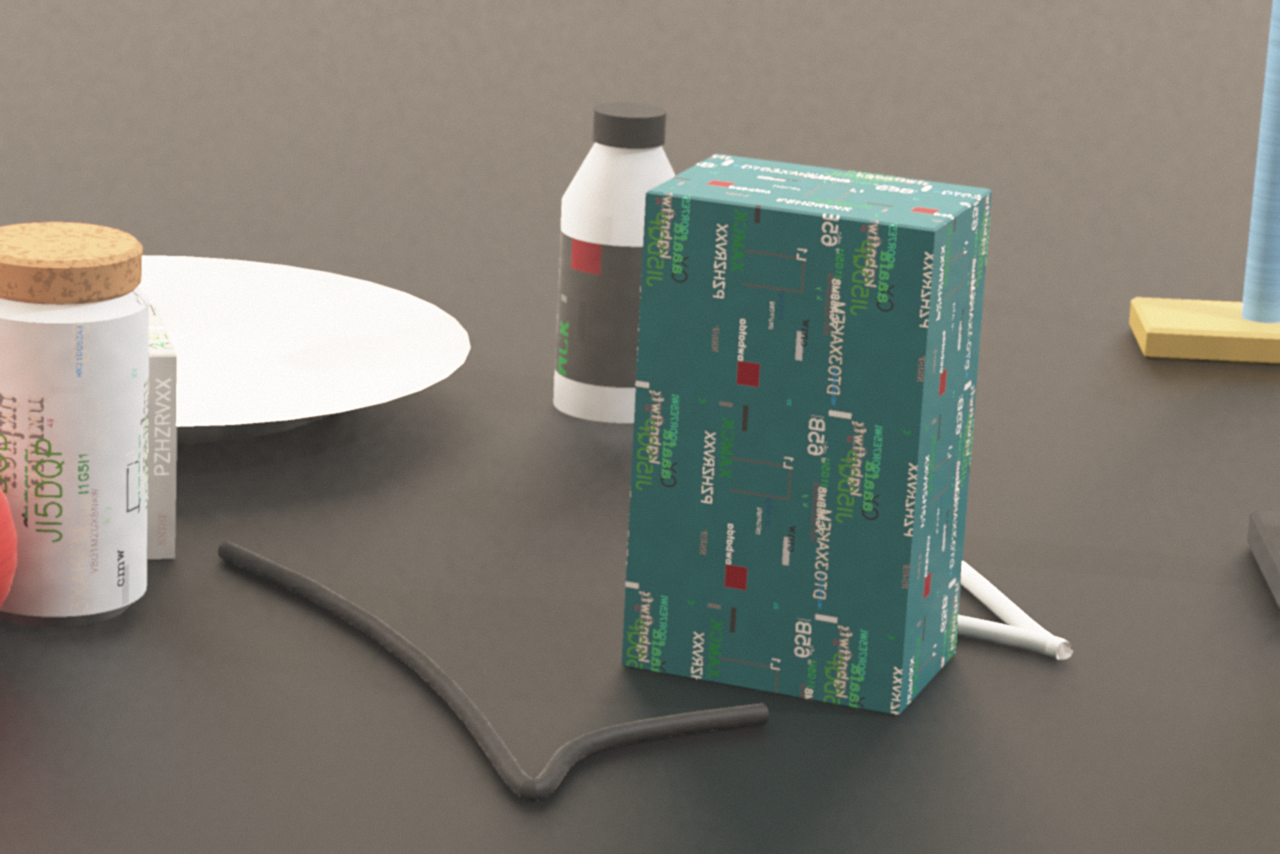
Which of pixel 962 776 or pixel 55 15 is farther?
pixel 55 15

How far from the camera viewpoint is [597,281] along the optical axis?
146.1 cm

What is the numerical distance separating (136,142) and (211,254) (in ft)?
0.82

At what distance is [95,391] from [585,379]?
32.9 centimetres

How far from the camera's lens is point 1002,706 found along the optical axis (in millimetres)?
1183

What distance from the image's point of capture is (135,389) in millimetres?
1200

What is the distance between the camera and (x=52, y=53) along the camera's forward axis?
217.2 cm

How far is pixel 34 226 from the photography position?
121.6 cm

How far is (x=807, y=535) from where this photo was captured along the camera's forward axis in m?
1.16

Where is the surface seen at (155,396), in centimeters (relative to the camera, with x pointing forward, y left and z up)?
(126.4, 17.1, 1.1)

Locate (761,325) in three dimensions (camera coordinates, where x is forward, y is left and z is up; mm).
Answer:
(1152, -39, 33)

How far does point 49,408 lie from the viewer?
46.55 inches

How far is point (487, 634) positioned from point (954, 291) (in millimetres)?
204

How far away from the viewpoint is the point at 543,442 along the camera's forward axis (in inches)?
56.88

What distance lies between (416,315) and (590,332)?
4.22 inches

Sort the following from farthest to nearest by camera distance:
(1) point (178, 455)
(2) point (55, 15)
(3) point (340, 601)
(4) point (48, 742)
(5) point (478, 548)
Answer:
(2) point (55, 15) → (1) point (178, 455) → (5) point (478, 548) → (3) point (340, 601) → (4) point (48, 742)

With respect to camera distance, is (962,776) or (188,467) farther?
(188,467)

